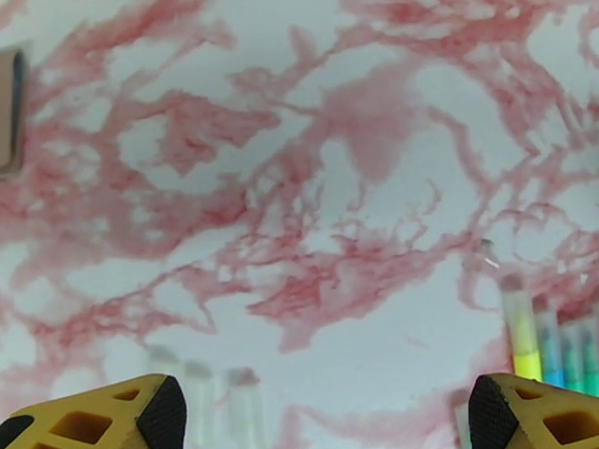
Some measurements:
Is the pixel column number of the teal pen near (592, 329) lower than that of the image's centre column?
no
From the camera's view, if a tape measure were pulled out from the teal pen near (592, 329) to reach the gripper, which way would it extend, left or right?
left
